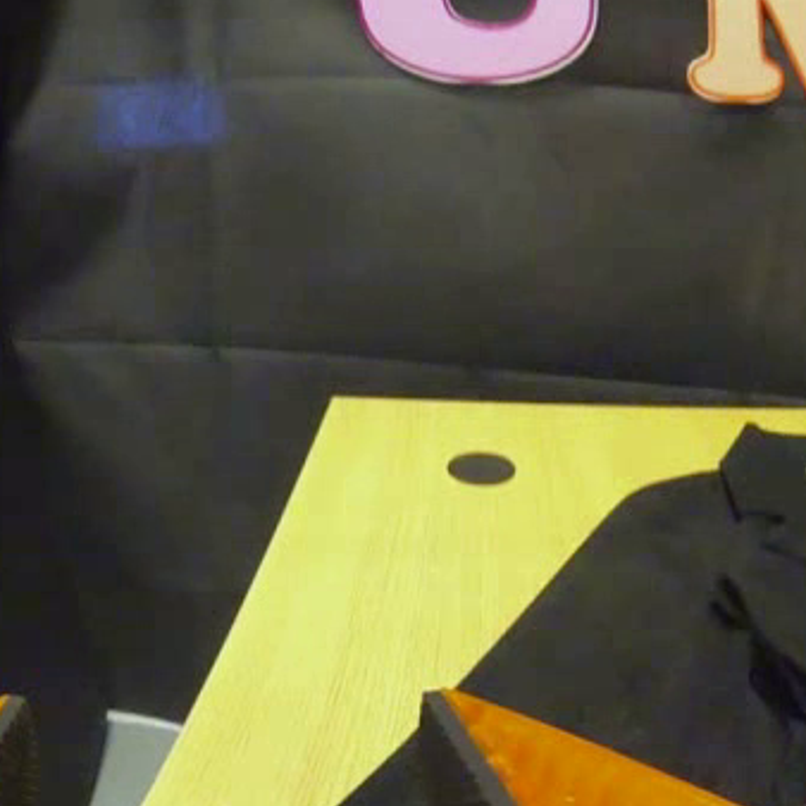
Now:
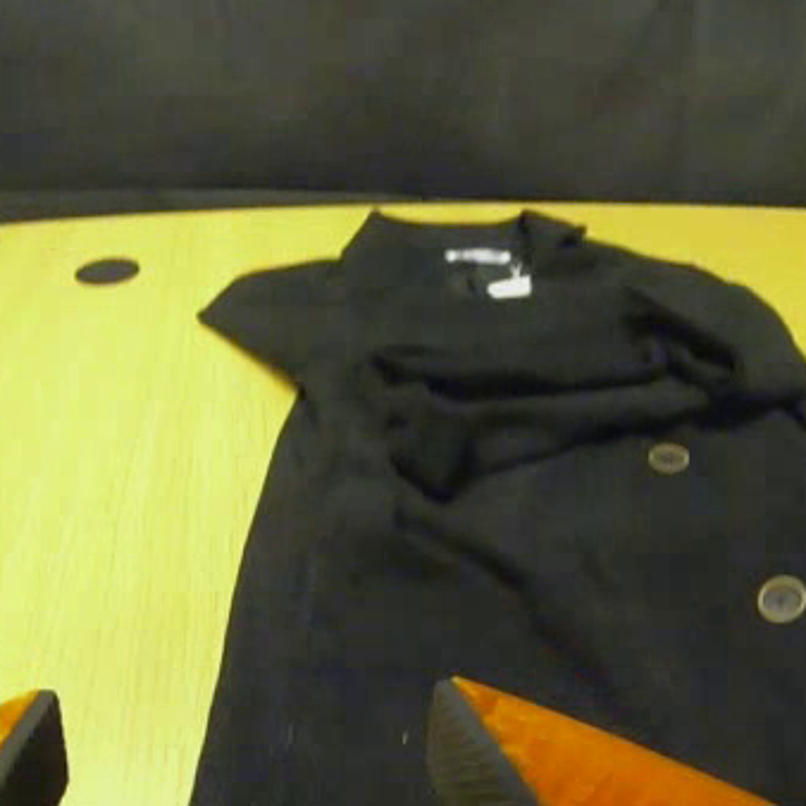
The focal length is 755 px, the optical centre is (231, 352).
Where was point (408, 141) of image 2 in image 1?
[742, 335]
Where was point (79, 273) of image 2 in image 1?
[451, 466]
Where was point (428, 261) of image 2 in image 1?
[800, 479]
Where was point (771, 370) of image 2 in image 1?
out of view
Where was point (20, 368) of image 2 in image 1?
[436, 583]
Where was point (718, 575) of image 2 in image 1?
out of view
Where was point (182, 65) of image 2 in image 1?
[530, 237]
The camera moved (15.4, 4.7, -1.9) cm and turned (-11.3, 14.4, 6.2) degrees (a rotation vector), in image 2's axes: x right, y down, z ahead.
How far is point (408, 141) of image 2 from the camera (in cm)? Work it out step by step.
Match in image 1: (742, 335)
Lens distortion: too large to triangulate
Depth ~ 79.8 cm
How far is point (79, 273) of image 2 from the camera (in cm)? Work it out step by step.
Match in image 1: (451, 466)
Lens distortion: too large to triangulate
Depth ~ 59.3 cm
